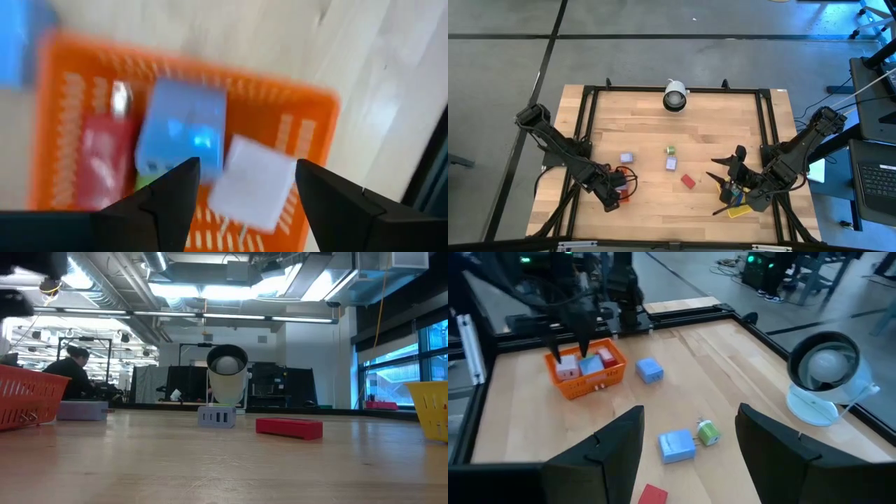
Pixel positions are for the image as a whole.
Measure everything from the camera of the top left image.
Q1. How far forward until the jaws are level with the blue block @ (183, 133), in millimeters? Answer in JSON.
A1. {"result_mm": 14}

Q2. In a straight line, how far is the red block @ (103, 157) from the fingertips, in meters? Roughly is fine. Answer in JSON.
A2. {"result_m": 0.08}

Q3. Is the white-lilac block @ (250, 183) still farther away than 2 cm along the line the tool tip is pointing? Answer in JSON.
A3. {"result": false}

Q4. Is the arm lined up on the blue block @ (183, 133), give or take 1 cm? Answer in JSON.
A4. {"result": false}

